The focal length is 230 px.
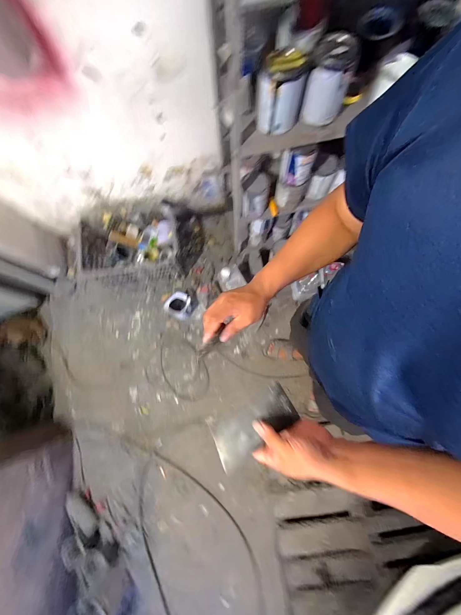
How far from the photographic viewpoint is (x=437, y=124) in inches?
6.94

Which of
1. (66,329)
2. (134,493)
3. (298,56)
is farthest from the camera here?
(66,329)

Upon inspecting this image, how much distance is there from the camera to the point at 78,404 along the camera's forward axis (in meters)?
1.301

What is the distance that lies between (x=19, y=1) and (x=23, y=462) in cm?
149.2

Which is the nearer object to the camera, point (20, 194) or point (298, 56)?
point (298, 56)

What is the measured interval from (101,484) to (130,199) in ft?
4.901

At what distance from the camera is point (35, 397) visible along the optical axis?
1.293m

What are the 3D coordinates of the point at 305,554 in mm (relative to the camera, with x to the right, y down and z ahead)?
(350, 1155, 1090)

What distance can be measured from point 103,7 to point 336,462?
1.078 meters

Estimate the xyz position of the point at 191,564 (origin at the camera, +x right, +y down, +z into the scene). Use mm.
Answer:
(-182, 1202, 1092)

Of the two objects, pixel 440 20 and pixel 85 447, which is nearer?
pixel 440 20

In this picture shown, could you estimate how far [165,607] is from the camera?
1.110 meters

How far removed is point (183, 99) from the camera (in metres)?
0.839

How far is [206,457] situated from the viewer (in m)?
1.221

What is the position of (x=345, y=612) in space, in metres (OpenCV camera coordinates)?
(0.527, 1.403, 1.071)

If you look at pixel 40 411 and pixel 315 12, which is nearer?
pixel 315 12

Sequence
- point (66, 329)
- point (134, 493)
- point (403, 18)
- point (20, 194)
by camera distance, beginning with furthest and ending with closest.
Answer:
point (66, 329), point (134, 493), point (20, 194), point (403, 18)

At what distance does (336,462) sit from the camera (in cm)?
31.1

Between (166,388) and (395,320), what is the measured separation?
127.1 centimetres

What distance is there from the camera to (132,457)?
1.214m

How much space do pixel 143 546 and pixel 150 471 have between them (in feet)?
1.239

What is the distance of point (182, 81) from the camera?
2.572ft

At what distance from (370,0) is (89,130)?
94.2cm
